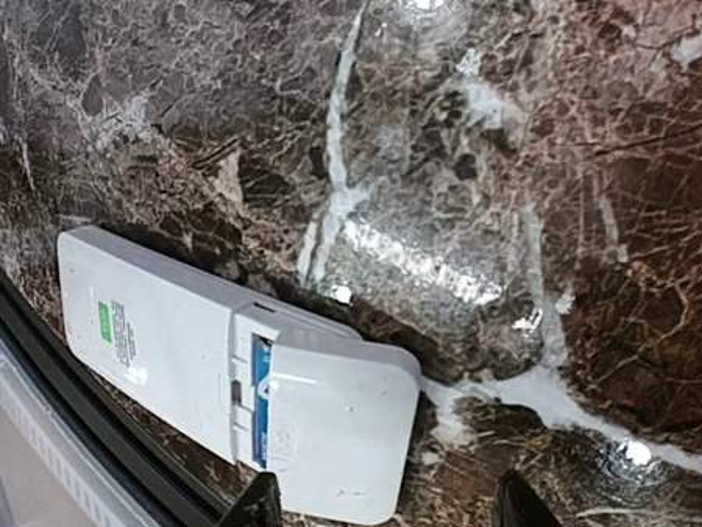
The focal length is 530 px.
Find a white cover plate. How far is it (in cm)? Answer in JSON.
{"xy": [339, 432], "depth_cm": 12.3}
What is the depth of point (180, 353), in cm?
15.0
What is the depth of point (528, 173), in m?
0.109
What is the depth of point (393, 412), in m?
0.121
